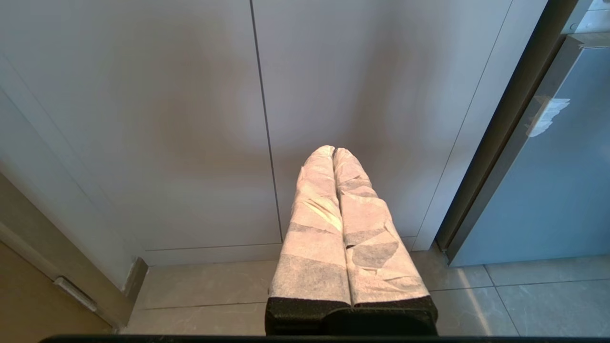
Which is closer: the spot at column 155, row 273, the spot at column 431, row 56? spot at column 431, row 56
Which is closer: the cabinet doors @ column 190, row 118, the spot at column 95, row 304? cabinet doors @ column 190, row 118
Which is closer: the spot at column 285, row 138, the spot at column 179, row 94? spot at column 179, row 94
Which is closer: the spot at column 469, row 186, the spot at column 271, row 112? spot at column 271, row 112
Say how far the spot at column 285, row 138 is from the cabinet doors @ column 190, row 118. Use mm. Leave out the unit. 219
How far is the spot at column 271, row 112 away from the spot at column 179, row 94? Use mm. Leave out the unit. 194
If I drew a straight line from the spot at column 431, row 56 to the spot at column 155, row 273, how long would it be? Use mm. Leave out the unit. 1103
